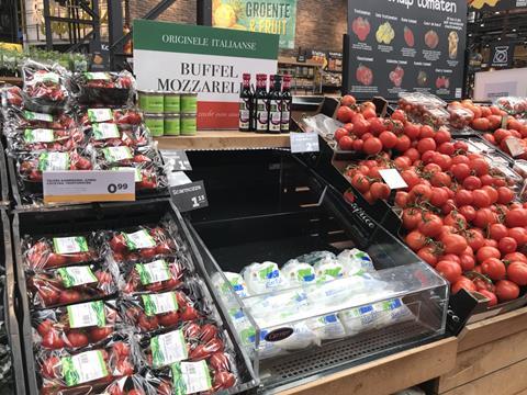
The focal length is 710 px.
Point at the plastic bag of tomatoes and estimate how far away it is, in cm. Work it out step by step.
Position in the image: (71, 284)
Opposite edges: (27, 292), (116, 277)
Span in the image = sqrt((116 - 27)**2 + (292 - 277)**2) = 90 px
Physical span ~ 21.7 cm
Depth = focal length * physical span / span in the image = 710 * 21.7 / 90 = 171.2 cm
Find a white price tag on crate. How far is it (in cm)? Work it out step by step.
Position in the image: (89, 185)
Opposite edges: (43, 187), (134, 185)
Span in the image = sqrt((134 - 43)**2 + (187 - 185)**2) = 91 px
Physical span ~ 22.9 cm
Depth = focal length * physical span / span in the image = 710 * 22.9 / 91 = 178.7 cm
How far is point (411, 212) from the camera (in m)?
2.214
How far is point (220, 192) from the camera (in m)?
2.494
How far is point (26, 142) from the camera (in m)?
1.904
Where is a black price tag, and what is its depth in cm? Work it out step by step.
Position in the image: (189, 196)
Opposite edges: (172, 198), (205, 195)
Span in the image = sqrt((205 - 172)**2 + (198 - 195)**2) = 33 px
Physical span ~ 9.1 cm
Depth = focal length * physical span / span in the image = 710 * 9.1 / 33 = 195.8 cm
